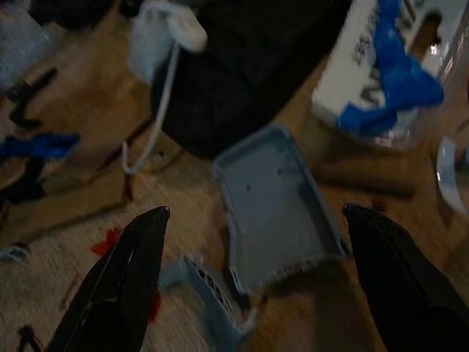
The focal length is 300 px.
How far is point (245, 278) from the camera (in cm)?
13.3
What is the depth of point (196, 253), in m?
0.17
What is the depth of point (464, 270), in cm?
11.3
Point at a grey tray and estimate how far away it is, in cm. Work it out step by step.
Position in the image: (275, 204)
Edges: (227, 223), (317, 187)
Apparent span = √((317 − 227)² + (223 − 187)²) = 97 px
Real span ≈ 4.8 cm
Depth = focal length × real span ÷ apparent span = 300 × 4.8 ÷ 97 = 14.8 cm
